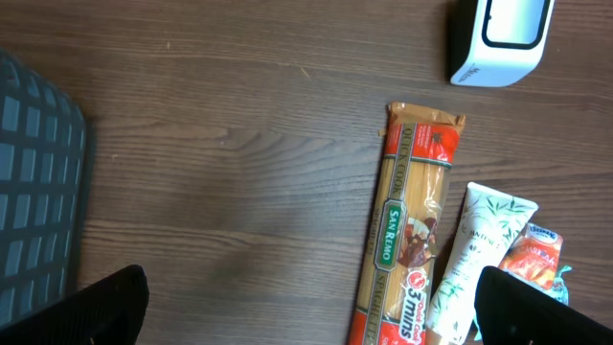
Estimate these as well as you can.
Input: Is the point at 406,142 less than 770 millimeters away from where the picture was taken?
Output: yes
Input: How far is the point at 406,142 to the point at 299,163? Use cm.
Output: I'd say 13.1 centimeters.
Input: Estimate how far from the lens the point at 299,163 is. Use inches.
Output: The point at 299,163 sits about 15.2 inches away.
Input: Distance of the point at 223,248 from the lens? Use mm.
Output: About 370 millimeters from the camera.
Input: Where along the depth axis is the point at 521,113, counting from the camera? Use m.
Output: I'd say 0.418 meters.
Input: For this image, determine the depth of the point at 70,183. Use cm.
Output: The point at 70,183 sits about 33.2 centimeters away.
